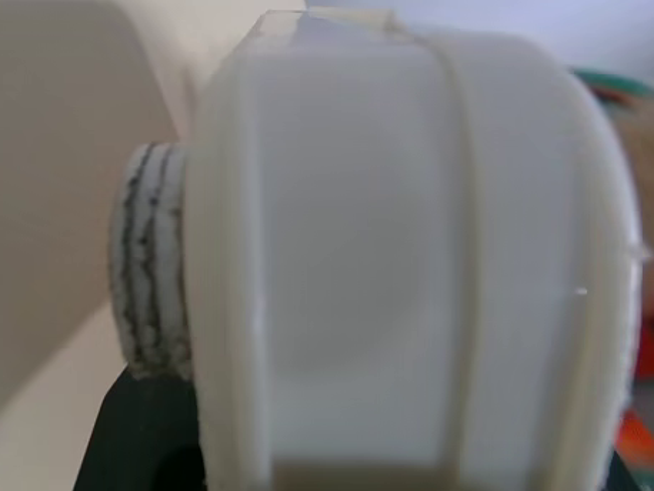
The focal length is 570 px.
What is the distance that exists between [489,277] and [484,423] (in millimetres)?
16

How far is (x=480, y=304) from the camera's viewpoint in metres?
0.060

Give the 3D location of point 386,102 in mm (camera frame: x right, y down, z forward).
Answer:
(7, -16, 63)

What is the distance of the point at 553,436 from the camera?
0.064m

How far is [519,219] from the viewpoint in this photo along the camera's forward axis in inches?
2.36

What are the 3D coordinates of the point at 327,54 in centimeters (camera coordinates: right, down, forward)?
(0.0, -2.3, 6.7)

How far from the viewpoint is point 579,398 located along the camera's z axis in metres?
0.062

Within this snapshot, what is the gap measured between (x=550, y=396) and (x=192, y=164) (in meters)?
0.046

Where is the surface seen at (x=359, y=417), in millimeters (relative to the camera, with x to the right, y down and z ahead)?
(3, 19, 61)

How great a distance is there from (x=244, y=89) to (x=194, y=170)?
11 millimetres

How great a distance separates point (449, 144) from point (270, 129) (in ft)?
0.063

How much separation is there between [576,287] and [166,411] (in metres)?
0.048

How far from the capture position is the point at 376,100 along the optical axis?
0.208 ft

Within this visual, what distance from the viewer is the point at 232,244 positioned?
0.057m

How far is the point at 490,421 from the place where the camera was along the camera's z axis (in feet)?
0.206

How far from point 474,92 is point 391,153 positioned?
0.043ft

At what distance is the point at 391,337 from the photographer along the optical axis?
6.0cm

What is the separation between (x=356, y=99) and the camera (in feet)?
0.208
